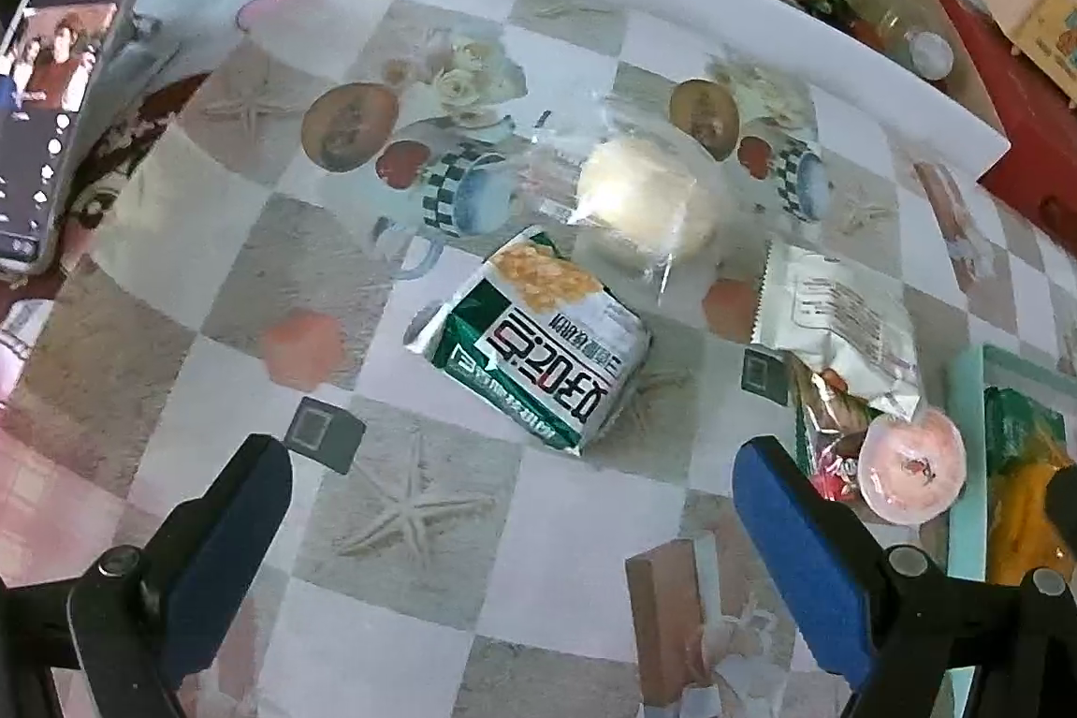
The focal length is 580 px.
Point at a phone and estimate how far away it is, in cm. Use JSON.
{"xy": [20, 161], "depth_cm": 17.7}
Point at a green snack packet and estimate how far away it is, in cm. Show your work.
Pixel: (529, 334)
Opposite edges: (466, 281), (616, 410)
Span in the image = √((616 − 466)² + (410 − 281)²) = 198 px
Real span ≈ 6.3 cm
Depth = focal length × real span / span in the image = 580 × 6.3 / 198 = 18.5 cm
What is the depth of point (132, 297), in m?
0.171
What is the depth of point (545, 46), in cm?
27.6
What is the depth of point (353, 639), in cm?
15.2
